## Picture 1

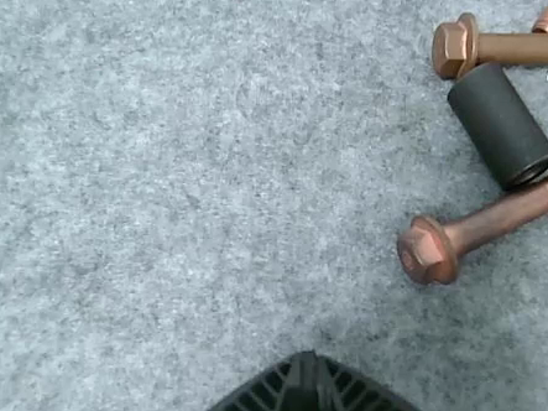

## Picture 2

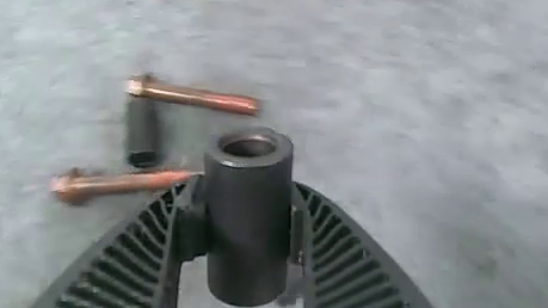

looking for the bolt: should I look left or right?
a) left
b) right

a) left

